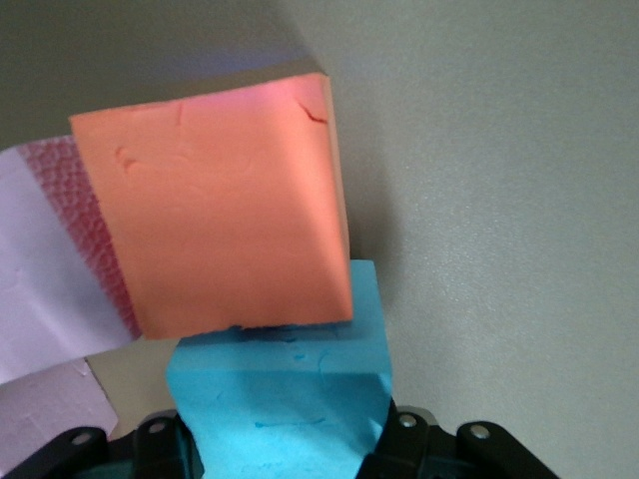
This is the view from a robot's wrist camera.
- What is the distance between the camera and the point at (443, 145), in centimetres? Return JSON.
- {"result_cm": 14.2}
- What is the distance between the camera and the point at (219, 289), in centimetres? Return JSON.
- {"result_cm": 9.5}
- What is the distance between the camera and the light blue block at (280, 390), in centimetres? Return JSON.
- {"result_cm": 9.9}
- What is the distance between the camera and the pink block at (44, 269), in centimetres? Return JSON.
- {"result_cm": 10.1}
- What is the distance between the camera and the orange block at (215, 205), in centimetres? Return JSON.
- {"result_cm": 8.8}
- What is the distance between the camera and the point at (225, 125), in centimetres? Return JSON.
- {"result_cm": 8.4}
